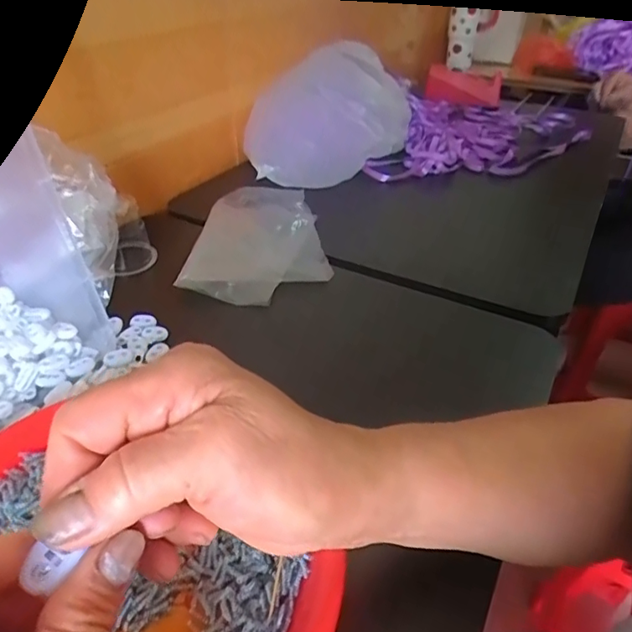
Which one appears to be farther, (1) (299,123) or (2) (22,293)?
(1) (299,123)

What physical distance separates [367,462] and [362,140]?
1.961ft

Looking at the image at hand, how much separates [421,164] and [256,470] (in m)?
0.68

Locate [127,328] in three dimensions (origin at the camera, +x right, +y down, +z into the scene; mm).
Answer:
(-165, 11, 463)

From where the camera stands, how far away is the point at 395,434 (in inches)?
8.91

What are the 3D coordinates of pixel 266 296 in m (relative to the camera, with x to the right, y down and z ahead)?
(-0.047, -0.019, 0.507)

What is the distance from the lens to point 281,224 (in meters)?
0.61

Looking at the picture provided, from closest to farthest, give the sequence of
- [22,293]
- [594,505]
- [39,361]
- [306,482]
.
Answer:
1. [306,482]
2. [594,505]
3. [39,361]
4. [22,293]

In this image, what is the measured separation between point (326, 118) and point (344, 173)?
0.269ft

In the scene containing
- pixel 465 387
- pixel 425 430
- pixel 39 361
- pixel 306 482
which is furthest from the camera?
pixel 465 387

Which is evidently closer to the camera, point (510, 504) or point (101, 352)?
point (510, 504)

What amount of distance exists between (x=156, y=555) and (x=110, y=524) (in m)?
0.05

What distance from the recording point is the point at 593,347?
4.722ft

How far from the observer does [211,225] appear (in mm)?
592

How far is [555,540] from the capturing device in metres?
0.26

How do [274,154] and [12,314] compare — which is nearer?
[12,314]

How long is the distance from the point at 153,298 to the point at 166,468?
40.4 centimetres

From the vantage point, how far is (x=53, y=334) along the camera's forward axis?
0.42 meters

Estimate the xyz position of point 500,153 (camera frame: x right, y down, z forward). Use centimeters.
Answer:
(29.0, -25.5, 82.6)

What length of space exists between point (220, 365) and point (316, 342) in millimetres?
407

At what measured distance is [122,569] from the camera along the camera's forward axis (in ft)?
0.57

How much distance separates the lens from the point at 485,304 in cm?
50.1

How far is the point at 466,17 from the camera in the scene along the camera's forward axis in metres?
1.15
